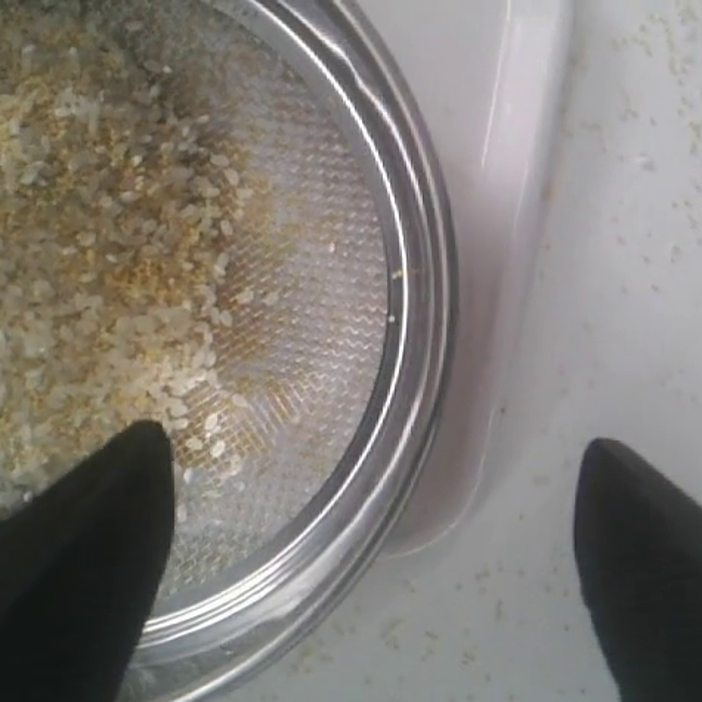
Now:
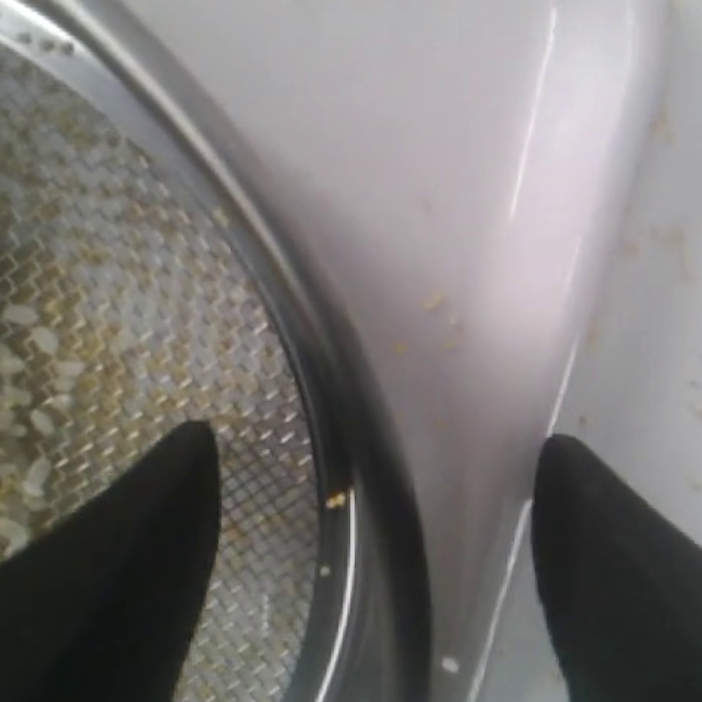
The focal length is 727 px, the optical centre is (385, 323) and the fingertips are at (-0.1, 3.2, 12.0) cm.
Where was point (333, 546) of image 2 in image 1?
[396, 300]
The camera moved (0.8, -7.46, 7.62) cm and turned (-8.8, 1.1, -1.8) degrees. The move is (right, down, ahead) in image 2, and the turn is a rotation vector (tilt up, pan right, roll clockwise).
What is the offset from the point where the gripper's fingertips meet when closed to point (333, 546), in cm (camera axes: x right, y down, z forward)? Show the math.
Same point in image 1: (396, 300)
Lens distortion: small
With the camera's turn undone = (396, 300) rotated by (8.8, -1.1, 1.8) degrees = (385, 187)
Parallax in y = 187 − 546 = -359 px
Pixels from centre = 187 − 323 = -136 px
Depth = (focal length × move down − pixels from centre × move ahead) / parallax = (727 × (-7.46) − (-136) × 7.62) / (-359) = (-5423.42 − (-1036.32)) / (-359) = -4387.1 / (-359) = 12.2 cm
Right of the camera = (x − centre x) × depth / focal length = (333 − 385) × 12.2 / 727 = -0.9 cm
Down from the camera = (y − centre y) × depth / focal length = (546 − 323) × 12.2 / 727 = 3.7 cm
From the fingertips = (right, down, depth) − fingertips = (-0.9, 3.7, 12.2) − (-0.1, 3.2, 12.0) = (-0.8, 0.5, 0.2) cm
If I closed now, would that point be between the fingertips? yes
